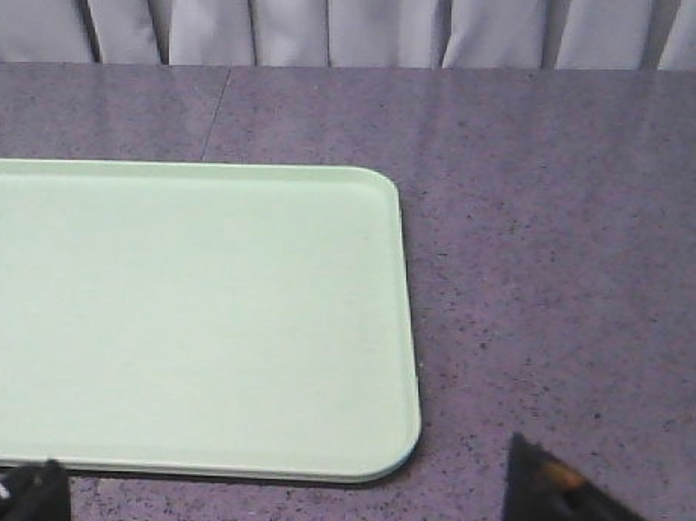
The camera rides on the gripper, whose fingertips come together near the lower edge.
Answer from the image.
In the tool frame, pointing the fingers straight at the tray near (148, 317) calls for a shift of 7.2 cm left and 8.2 cm down.
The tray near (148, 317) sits 31.4 cm from the gripper's fingertips.
